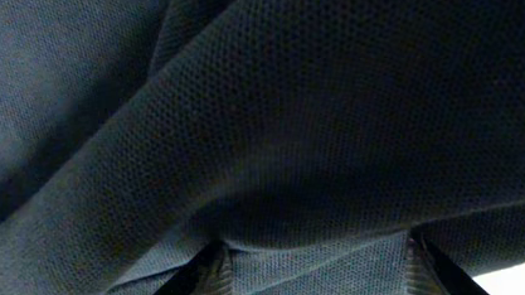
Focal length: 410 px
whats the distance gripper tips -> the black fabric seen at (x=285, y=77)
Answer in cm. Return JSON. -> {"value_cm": 5.3}
